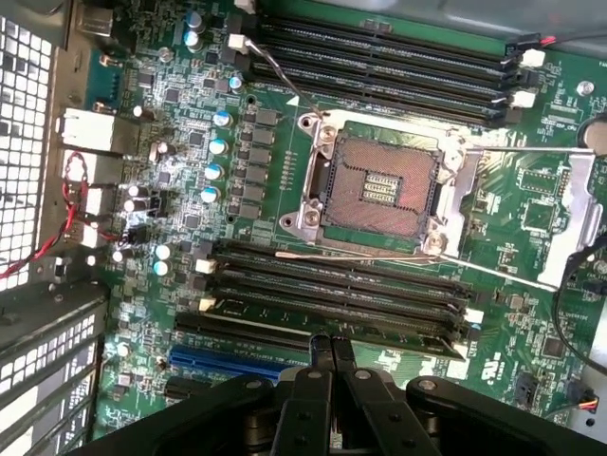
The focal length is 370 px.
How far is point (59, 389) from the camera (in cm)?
18.7
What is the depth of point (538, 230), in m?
0.21
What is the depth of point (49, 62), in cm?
16.5
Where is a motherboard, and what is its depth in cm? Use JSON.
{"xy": [249, 195], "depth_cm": 20.3}
